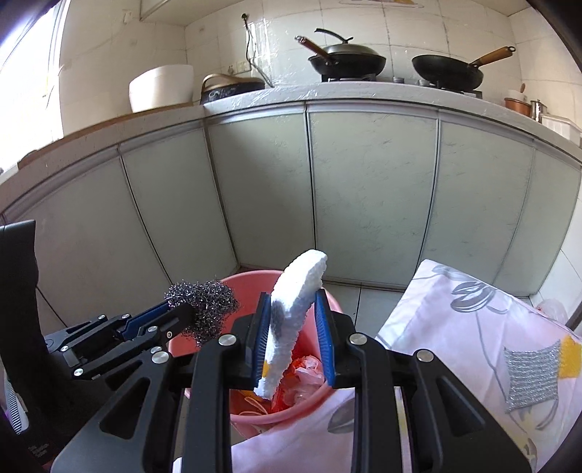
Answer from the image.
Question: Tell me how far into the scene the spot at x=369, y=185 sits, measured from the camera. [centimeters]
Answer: 65.8

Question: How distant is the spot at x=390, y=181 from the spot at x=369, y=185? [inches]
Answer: 2.7

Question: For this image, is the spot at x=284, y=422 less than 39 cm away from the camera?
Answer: yes

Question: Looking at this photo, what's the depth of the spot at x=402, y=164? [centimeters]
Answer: 58.3

